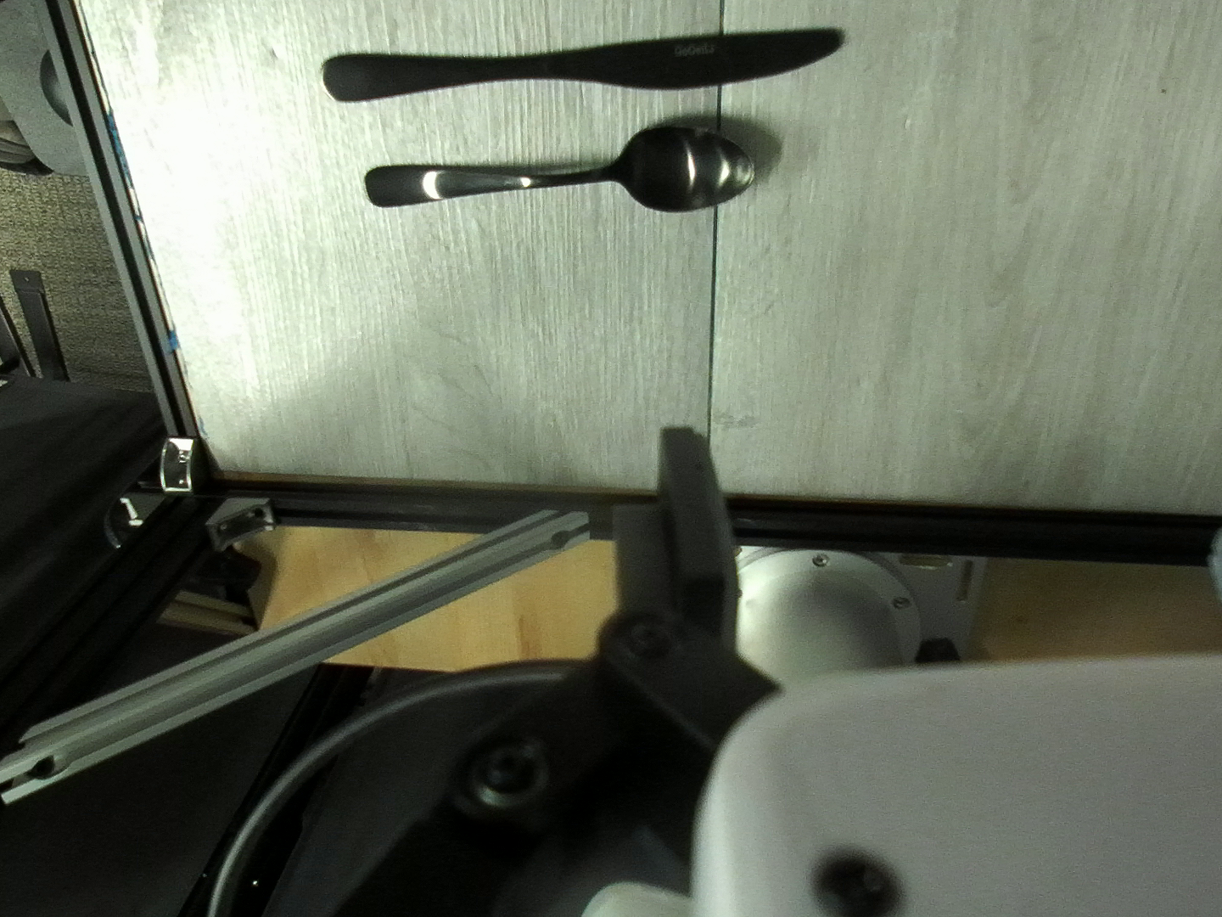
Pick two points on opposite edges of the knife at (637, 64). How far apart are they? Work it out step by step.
Real size: about 23.7 cm
Endpoints: (324, 81), (828, 54)
Apparent size = sqrt((828 - 324)^2 + (81 - 54)^2) = 505 px
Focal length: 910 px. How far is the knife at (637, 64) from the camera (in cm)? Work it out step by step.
Depth = focal length * real size / apparent size = 910 * 23.7 / 505 = 42.7 cm
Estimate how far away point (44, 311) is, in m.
1.628
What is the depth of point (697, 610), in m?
0.112
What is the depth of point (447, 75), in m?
0.434
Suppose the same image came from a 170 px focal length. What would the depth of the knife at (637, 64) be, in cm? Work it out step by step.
Depth = focal length * real size / apparent size = 170 * 23.7 / 505 = 8.0 cm
